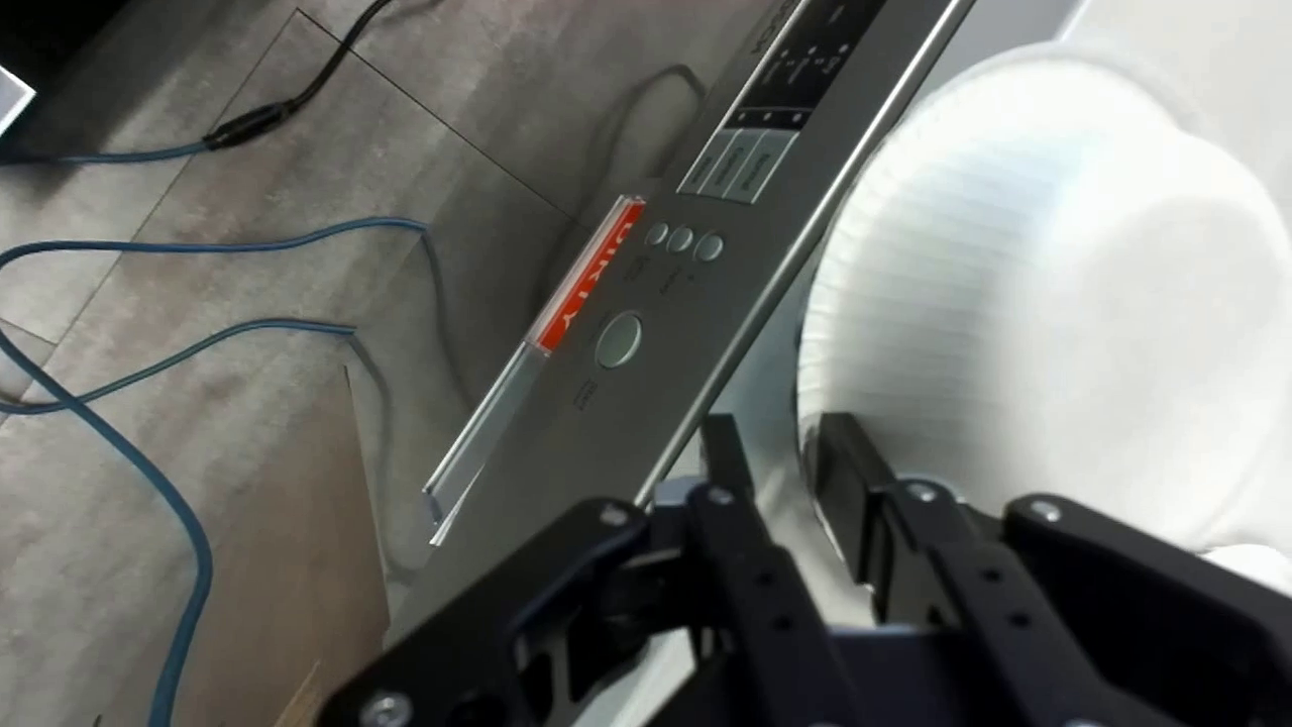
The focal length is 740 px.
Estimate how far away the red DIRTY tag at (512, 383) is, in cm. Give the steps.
True size ≈ 16.5 cm
Edges: (431, 517), (626, 195)
Size in pixels = √((626 - 431)² + (517 - 195)²) = 376 px
Depth = focal length × true size / size in pixels = 740 × 16.5 / 376 = 32.5 cm
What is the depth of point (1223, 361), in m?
0.174
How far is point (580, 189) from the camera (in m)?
1.008
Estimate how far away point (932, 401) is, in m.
0.161
